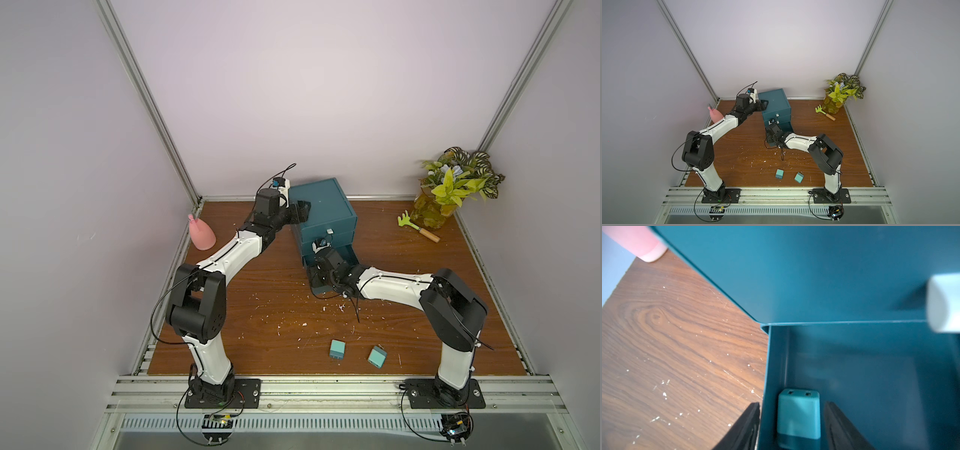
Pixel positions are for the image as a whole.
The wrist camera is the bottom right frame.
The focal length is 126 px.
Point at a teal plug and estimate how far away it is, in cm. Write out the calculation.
Position in the image: (798, 417)
Endpoints: (777, 419), (820, 419)
Span in the image = 820 − 777 = 43 px
Actual span ≈ 4.0 cm
Depth = focal length × actual span ÷ span in the image = 126 × 4.0 ÷ 43 = 11.7 cm
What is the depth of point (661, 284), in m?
0.270
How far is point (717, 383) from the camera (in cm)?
17.8
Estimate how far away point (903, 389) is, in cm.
12.9
